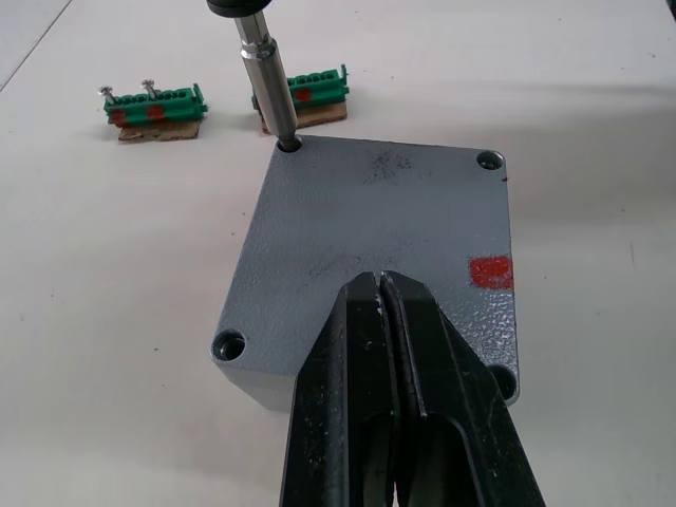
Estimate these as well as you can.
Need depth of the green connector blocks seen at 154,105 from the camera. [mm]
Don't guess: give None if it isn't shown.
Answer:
203 millimeters.
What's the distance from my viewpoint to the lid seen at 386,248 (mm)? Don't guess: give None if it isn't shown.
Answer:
112 millimeters.
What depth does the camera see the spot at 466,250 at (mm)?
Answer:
110 millimeters.
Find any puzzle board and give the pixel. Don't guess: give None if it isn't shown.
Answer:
None
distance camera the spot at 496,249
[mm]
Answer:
110 millimeters.
